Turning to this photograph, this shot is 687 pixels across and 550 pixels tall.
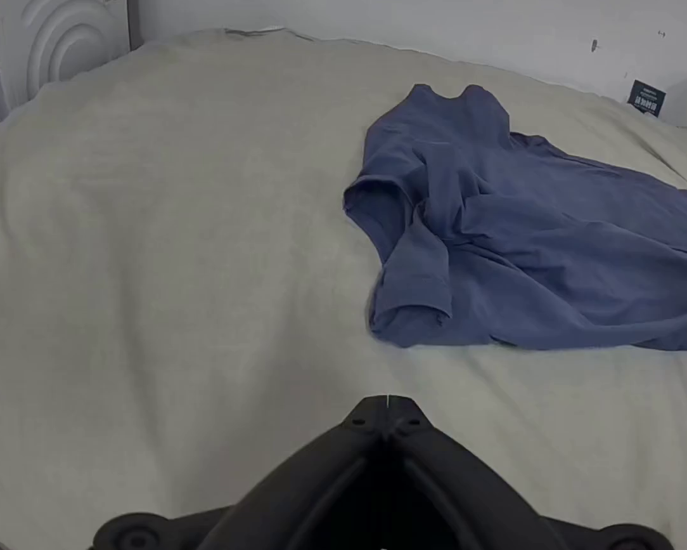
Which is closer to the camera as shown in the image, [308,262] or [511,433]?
[511,433]

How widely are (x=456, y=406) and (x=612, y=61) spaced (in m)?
1.360

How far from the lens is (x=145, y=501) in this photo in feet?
0.462

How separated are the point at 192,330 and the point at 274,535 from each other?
177 mm

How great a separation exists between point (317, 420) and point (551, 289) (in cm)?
19.6

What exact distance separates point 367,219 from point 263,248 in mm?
88

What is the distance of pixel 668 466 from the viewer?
14.7 cm

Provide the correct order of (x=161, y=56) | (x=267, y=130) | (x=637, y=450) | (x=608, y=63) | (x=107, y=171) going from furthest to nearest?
1. (x=608, y=63)
2. (x=161, y=56)
3. (x=267, y=130)
4. (x=107, y=171)
5. (x=637, y=450)

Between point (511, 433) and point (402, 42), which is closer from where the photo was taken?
point (511, 433)

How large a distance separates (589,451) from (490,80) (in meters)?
0.819

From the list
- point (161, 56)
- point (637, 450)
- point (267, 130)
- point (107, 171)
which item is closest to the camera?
point (637, 450)

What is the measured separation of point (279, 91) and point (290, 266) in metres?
0.369

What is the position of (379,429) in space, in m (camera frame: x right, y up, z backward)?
(0.009, -0.042, -0.093)

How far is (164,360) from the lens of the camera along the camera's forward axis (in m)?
0.195

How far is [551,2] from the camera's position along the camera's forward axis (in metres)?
0.778

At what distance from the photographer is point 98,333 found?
200mm

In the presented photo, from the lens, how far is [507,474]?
16.0 centimetres

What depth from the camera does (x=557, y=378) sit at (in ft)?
0.656

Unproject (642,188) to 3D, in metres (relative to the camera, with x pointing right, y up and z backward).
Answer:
(0.425, 0.119, -0.381)

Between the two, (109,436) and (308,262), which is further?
(308,262)

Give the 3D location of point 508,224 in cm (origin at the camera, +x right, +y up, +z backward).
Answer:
(13.0, 3.9, -26.1)

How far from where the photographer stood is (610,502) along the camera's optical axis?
0.140 metres

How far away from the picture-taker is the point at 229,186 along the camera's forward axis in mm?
313
